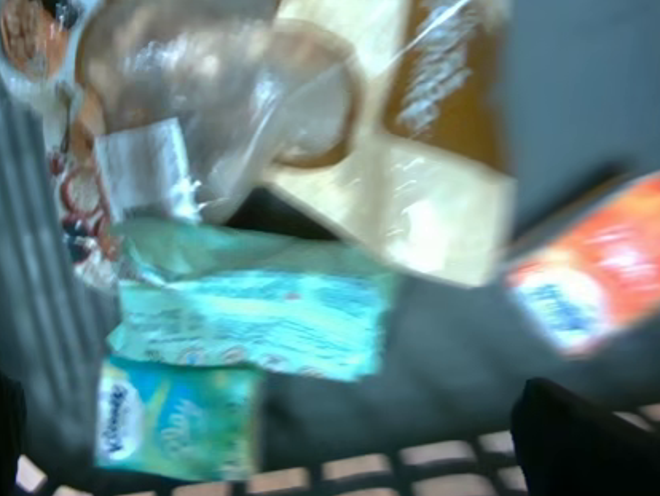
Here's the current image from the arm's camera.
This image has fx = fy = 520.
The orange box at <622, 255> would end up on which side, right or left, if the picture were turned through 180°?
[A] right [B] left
B
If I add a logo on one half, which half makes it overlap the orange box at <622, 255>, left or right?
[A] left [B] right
B
